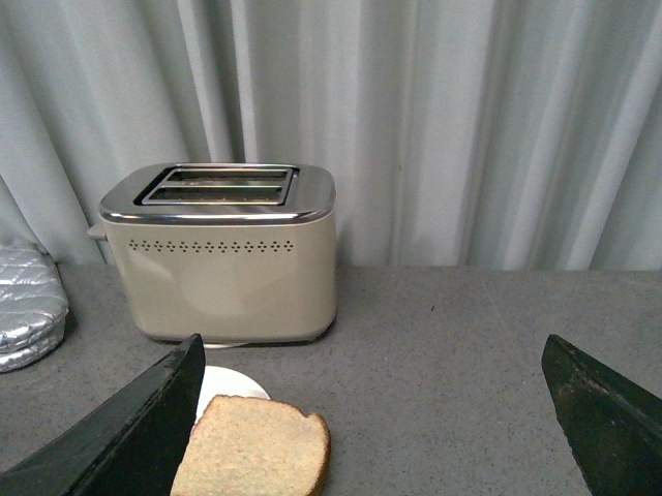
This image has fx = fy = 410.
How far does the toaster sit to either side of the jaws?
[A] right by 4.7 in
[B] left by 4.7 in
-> [B] left by 4.7 in
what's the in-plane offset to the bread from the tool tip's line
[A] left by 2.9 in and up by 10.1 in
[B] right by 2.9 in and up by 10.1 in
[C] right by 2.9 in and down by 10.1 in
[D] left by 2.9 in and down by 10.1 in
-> [D] left by 2.9 in and down by 10.1 in
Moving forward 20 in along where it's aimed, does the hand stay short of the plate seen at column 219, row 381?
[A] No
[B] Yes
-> [A] No
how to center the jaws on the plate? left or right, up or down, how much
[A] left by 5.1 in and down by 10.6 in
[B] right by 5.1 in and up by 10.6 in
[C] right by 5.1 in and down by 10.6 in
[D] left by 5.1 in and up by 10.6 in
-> [A] left by 5.1 in and down by 10.6 in
